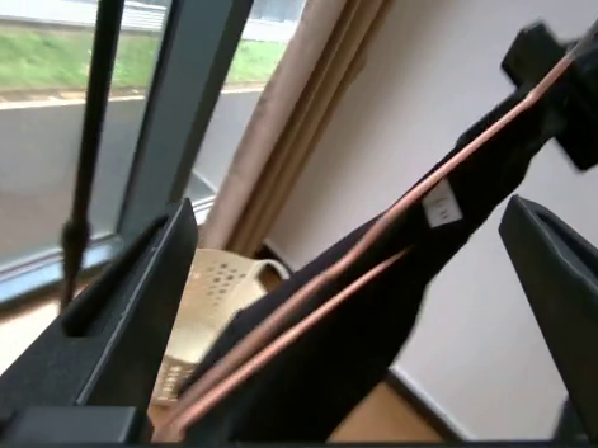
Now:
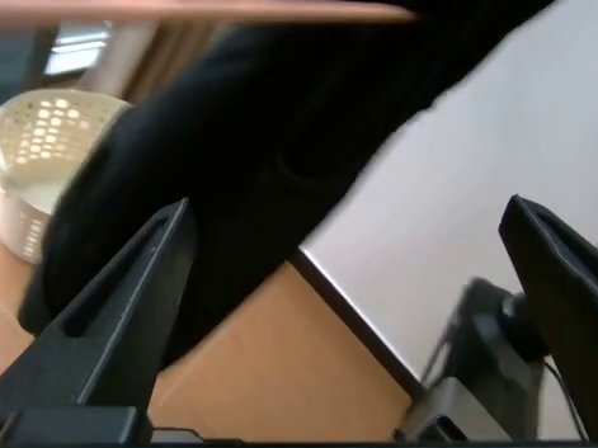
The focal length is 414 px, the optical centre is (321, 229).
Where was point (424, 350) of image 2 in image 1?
out of view
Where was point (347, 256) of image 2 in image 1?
[444, 374]
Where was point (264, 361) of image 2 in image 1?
out of view
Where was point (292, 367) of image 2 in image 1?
out of view
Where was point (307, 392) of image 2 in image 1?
out of view
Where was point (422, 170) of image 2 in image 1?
[505, 278]
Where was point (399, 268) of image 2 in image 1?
[502, 382]
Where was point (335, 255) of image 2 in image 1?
[431, 373]
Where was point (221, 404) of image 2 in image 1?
out of view
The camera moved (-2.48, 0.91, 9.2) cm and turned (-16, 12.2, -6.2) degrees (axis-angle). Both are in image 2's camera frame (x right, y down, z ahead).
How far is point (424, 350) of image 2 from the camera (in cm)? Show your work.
Same point in image 1: out of view, so can't triangulate
Depth ≈ 167.2 cm
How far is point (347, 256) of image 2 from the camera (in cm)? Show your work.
Same point in image 1: (444, 374)
Lens distortion: small
Corrected for the turn = (444, 374) rotated by (16, -12.2, 6.2) degrees = (339, 257)
Parallax in x = 339 - 347 = -8 px, too small to triangulate
Depth ≈ 164.9 cm
